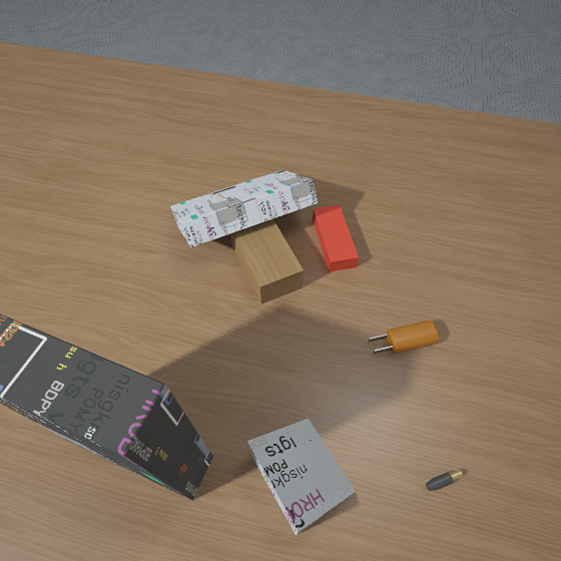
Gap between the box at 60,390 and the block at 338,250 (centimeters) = 21.7
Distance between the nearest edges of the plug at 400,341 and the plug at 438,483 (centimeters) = 10.7
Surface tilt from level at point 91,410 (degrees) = 0
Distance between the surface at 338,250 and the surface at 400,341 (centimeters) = 11.6
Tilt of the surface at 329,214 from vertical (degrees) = 90
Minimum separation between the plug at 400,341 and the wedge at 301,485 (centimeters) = 8.7
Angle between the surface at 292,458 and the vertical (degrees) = 49
